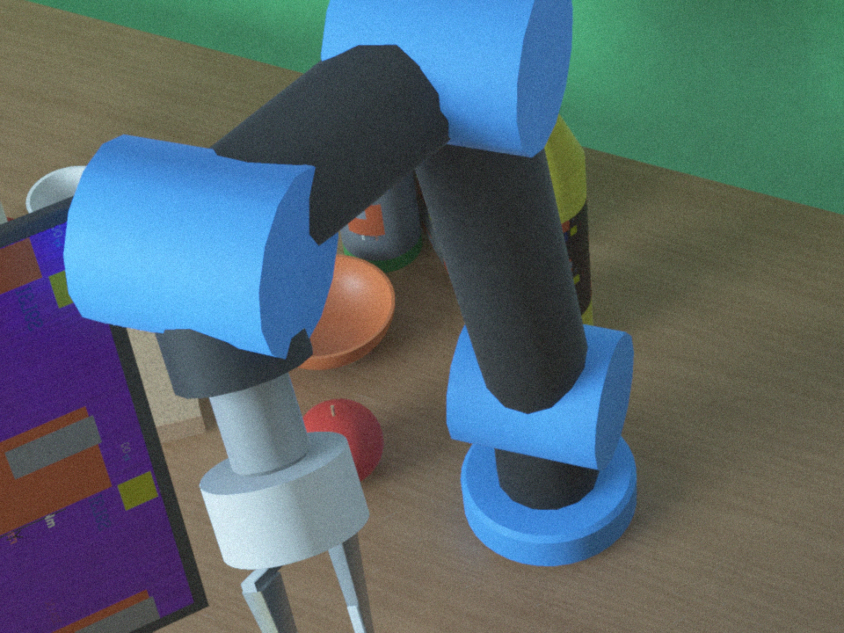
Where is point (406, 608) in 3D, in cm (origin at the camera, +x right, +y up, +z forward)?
(-1.1, -21.4, 138.4)

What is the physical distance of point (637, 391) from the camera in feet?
4.961

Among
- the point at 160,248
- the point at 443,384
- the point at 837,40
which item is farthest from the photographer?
the point at 837,40

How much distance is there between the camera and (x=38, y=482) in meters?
1.101

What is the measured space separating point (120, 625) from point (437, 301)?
49.2 cm

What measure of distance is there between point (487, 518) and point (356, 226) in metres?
0.326

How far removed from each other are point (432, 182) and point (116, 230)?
0.211 meters

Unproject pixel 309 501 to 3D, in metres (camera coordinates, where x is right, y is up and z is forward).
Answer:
(-0.058, -0.096, 0.981)

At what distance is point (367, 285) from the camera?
1597mm

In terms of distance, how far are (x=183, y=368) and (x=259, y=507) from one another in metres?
0.082

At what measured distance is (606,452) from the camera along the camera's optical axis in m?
1.340

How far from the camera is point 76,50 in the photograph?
6.271 feet

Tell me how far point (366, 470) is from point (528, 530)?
0.466ft

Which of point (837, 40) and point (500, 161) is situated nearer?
point (500, 161)

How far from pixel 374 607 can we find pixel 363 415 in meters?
0.150

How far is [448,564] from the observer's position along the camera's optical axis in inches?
55.47

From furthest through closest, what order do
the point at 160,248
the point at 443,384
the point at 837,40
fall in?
the point at 837,40 > the point at 443,384 > the point at 160,248

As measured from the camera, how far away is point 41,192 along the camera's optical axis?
5.235 feet

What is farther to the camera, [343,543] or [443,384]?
[443,384]

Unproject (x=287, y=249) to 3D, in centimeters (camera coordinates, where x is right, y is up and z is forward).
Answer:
(-6.7, 3.4, 94.9)

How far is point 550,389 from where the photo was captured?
4.204ft

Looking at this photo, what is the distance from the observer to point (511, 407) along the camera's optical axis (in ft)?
4.291

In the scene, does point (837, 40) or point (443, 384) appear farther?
point (837, 40)
